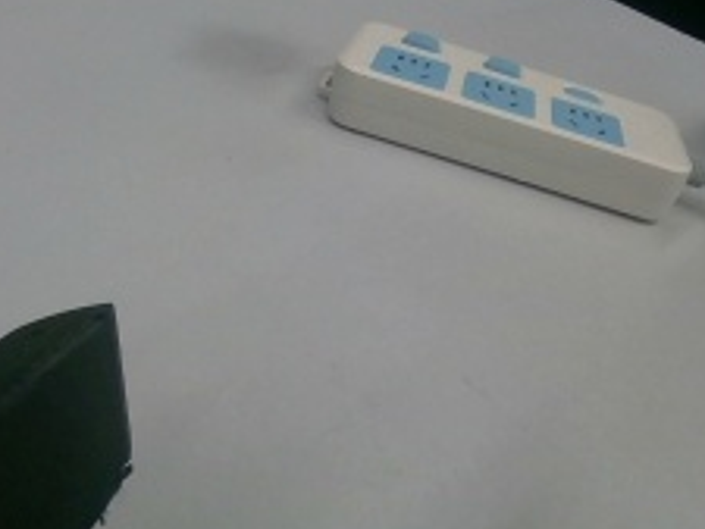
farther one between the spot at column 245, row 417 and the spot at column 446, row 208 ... The spot at column 446, row 208.
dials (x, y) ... No dials in this image.
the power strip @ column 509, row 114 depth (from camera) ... 29.6 centimeters.
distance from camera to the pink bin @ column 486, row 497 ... Not in the image.
